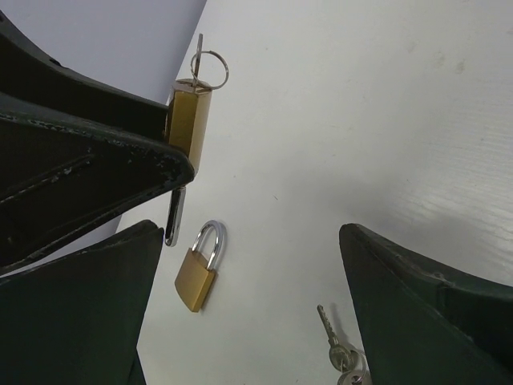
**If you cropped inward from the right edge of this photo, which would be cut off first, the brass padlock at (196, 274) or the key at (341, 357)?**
the key

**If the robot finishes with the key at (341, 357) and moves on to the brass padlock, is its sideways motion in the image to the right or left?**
left

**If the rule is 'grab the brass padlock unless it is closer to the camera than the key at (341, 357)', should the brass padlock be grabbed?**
yes

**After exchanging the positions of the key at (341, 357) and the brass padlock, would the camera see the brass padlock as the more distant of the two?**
no

